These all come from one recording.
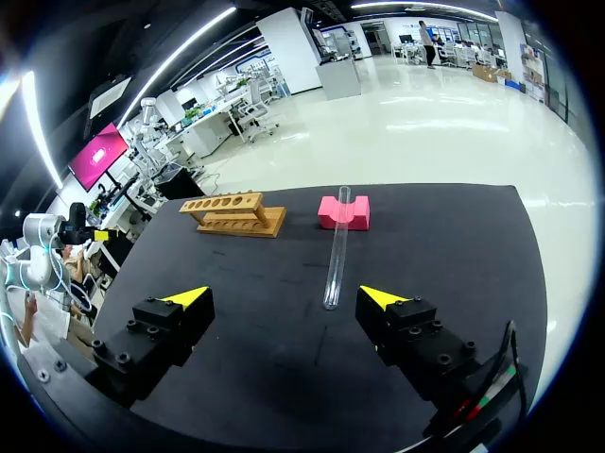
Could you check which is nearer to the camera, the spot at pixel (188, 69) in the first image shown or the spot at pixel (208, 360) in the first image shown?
the spot at pixel (208, 360) in the first image shown
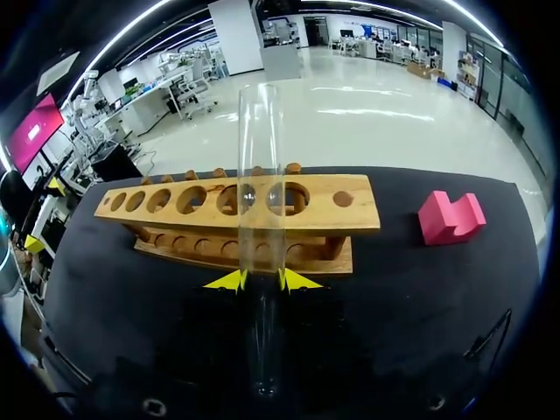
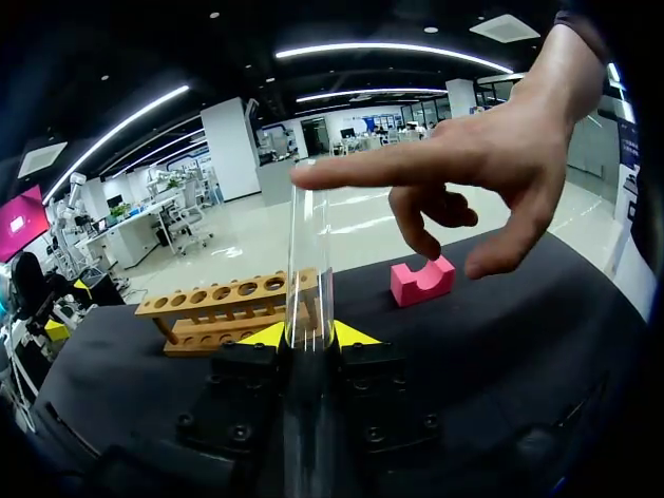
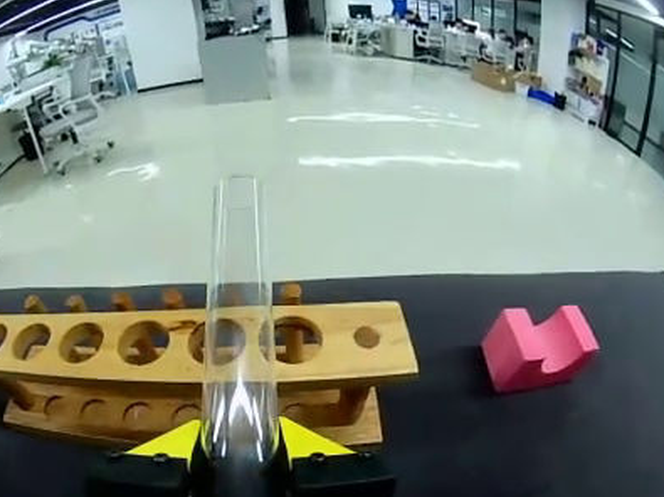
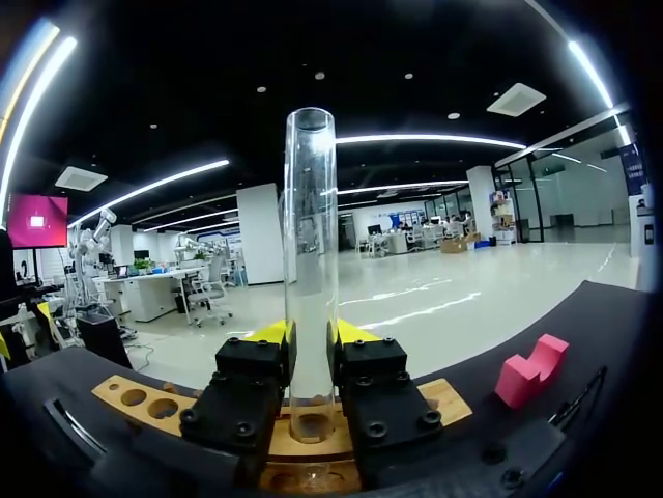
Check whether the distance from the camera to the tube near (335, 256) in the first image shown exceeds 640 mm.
no
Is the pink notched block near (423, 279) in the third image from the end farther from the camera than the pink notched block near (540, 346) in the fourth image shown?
yes
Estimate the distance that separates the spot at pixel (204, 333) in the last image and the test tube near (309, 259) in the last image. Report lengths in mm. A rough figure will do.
2815 mm
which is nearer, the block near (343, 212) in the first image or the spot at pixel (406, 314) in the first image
the spot at pixel (406, 314) in the first image
